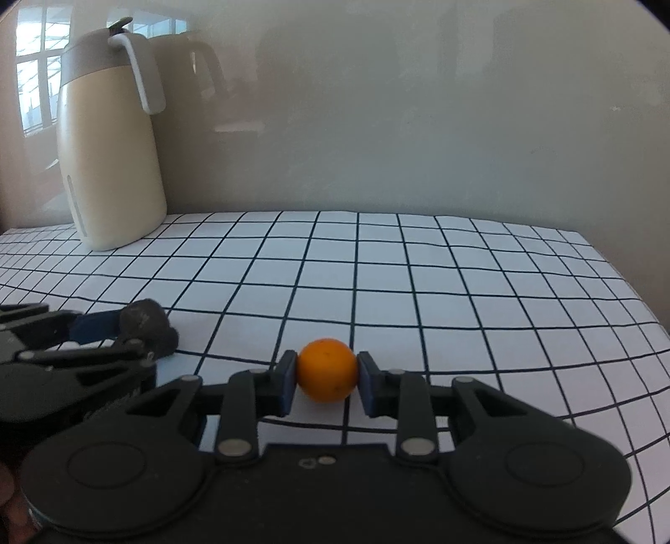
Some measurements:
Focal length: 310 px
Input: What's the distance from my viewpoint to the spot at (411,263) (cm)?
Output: Roughly 27.5 centimetres.
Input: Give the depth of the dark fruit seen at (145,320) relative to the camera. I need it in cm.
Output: Roughly 17.3 centimetres.
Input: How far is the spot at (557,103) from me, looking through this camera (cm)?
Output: The depth is 27.1 centimetres.
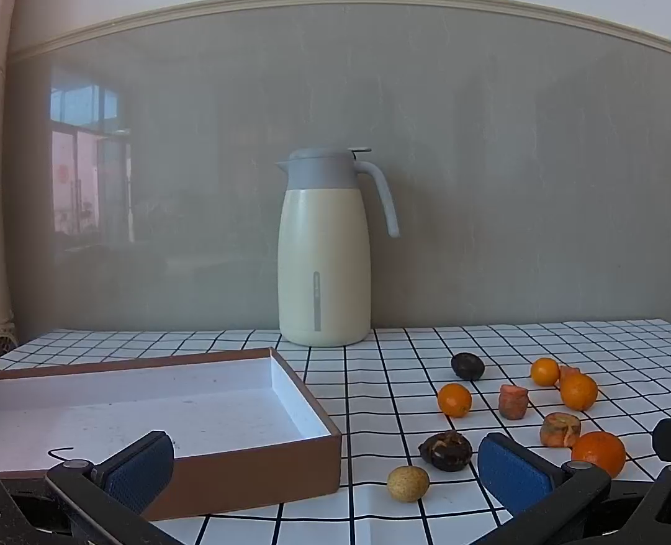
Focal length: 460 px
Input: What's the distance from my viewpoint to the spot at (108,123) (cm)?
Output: Roughly 70.8 centimetres.
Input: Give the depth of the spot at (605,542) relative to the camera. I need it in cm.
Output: Roughly 5.8 centimetres.
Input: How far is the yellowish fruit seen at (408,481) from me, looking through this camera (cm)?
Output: The depth is 27.5 centimetres.
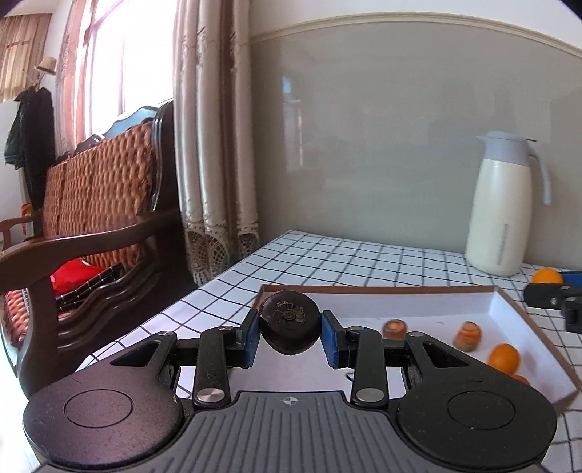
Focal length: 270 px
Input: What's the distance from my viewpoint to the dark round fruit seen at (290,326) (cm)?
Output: Roughly 13.7 centimetres.
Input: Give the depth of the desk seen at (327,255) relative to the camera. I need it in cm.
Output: Roughly 54.3 centimetres.
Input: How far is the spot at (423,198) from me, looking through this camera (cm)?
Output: The depth is 54.2 centimetres.
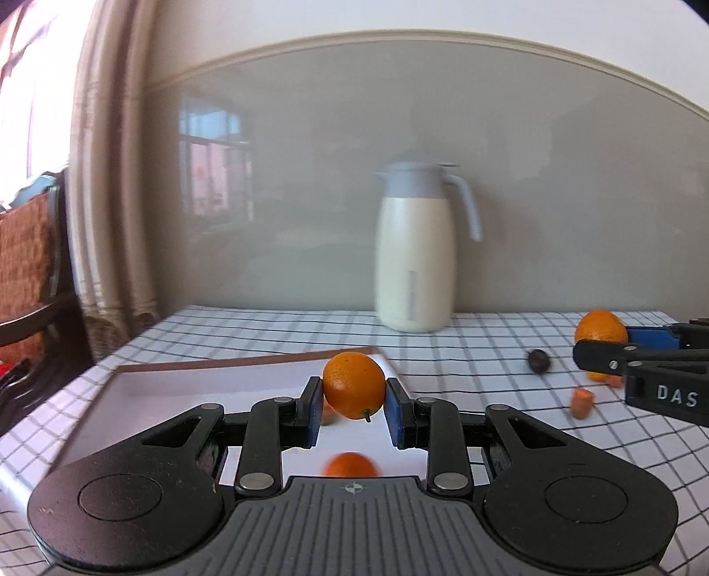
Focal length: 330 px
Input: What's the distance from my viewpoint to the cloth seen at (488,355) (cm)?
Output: Roughly 45.0 centimetres.
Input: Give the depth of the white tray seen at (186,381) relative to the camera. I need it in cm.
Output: Roughly 34.9 centimetres.
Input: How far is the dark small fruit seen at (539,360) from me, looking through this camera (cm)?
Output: The depth is 38.2 centimetres.
